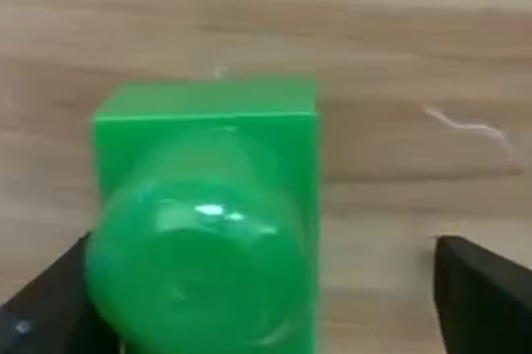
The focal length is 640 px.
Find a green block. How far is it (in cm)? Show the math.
Location: (201, 250)
Opposite edges: (91, 293), (316, 291)
Apparent size = √((316 - 91)² + (293 - 291)²) = 225 px
Actual size ≈ 2.7 cm
Distance = focal length × actual size / apparent size = 640 × 2.7 / 225 = 7.7 cm
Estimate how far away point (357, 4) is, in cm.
10.0
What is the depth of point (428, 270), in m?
0.116
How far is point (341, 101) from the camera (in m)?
0.105
